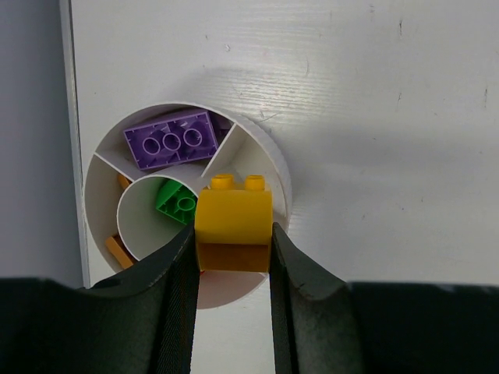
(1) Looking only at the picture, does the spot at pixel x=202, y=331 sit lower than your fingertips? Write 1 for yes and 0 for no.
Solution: 1
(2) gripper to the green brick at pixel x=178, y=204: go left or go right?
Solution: left
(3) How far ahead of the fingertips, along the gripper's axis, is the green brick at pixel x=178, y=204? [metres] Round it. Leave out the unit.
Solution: 0.05
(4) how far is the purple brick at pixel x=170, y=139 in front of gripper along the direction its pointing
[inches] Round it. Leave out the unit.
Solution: 3
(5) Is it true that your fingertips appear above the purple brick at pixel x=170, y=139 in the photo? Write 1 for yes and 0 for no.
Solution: 0
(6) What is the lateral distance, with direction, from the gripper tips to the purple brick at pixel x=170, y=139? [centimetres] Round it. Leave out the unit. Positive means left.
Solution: +5
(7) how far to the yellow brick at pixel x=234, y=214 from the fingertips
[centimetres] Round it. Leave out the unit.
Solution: 2
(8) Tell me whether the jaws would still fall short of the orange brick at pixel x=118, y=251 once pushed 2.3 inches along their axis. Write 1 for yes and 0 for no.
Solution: 0
